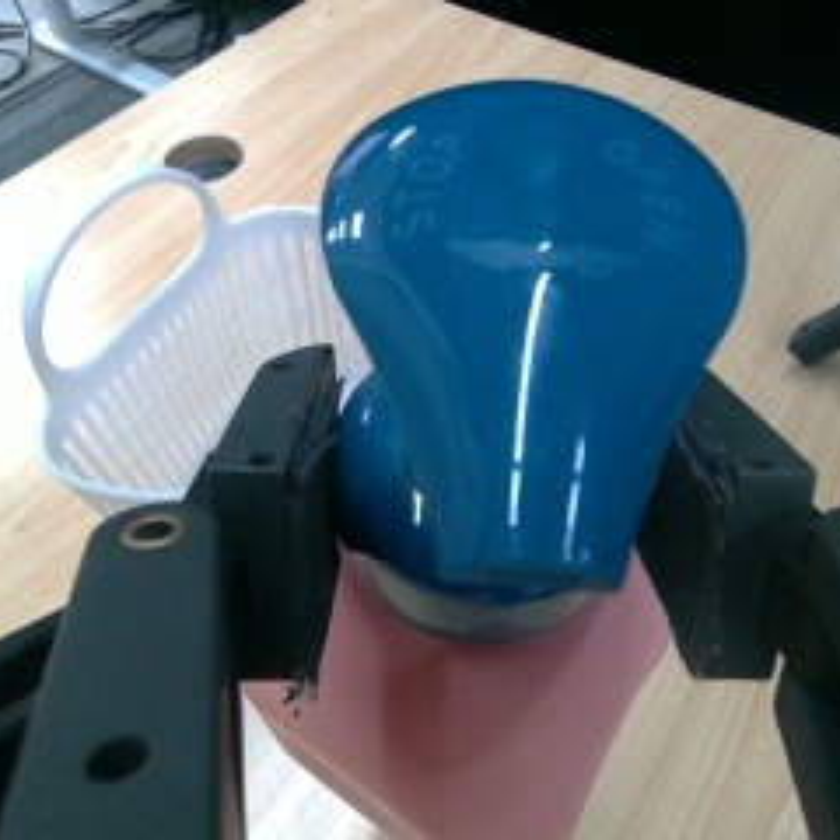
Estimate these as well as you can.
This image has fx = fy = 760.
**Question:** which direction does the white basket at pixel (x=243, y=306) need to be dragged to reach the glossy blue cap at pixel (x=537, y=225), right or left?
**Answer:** Right.

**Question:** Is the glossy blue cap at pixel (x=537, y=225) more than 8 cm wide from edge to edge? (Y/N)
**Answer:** N.

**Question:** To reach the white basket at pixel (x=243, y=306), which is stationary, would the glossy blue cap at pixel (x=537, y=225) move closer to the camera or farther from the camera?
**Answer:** Farther.

